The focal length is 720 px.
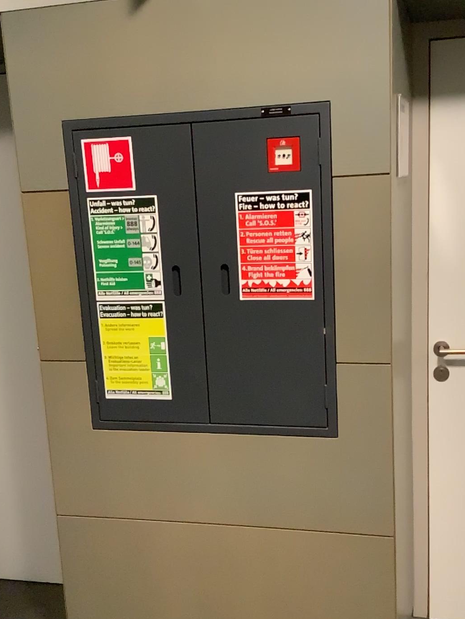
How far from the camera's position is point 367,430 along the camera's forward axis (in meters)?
2.00

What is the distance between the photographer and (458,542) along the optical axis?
8.17 ft

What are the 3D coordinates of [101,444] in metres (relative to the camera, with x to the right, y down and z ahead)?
(-0.40, 0.41, 2.19)

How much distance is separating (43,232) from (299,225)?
2.39 ft

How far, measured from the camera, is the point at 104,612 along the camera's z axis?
7.60ft

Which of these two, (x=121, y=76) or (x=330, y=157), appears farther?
(x=121, y=76)

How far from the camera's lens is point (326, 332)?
1.93 meters

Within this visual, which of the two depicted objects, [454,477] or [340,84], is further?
[454,477]

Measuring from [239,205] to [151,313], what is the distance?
0.41 meters

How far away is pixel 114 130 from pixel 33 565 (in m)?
1.88

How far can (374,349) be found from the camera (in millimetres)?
2003

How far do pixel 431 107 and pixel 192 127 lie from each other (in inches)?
31.7

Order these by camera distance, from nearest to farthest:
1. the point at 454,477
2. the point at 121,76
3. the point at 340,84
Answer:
the point at 340,84
the point at 121,76
the point at 454,477

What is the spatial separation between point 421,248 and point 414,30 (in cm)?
68

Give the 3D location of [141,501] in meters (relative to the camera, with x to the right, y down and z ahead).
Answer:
(-0.28, 0.59, 2.20)

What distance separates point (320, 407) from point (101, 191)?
0.87 m

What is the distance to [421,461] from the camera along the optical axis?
2480 mm

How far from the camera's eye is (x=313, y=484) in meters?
2.05

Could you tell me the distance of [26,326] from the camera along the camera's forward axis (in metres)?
2.76

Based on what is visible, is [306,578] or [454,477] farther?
[454,477]

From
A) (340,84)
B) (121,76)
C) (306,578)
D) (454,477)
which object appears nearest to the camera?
(340,84)

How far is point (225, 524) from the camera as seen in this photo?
2.15 metres

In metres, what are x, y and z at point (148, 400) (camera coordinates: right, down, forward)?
(-0.25, 0.27, 2.13)
